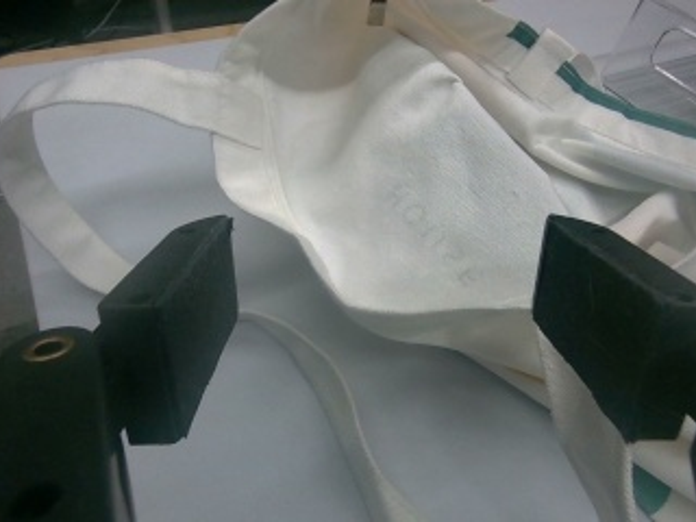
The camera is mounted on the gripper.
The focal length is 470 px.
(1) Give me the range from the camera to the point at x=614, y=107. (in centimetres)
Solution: Around 29.3 cm.
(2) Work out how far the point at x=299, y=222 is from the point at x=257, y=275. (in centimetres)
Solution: Around 5.6 cm.
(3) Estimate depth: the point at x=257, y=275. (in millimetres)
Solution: Around 243 mm.
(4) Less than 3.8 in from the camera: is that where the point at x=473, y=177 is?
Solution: No.
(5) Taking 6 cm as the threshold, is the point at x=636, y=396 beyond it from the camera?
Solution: Yes.
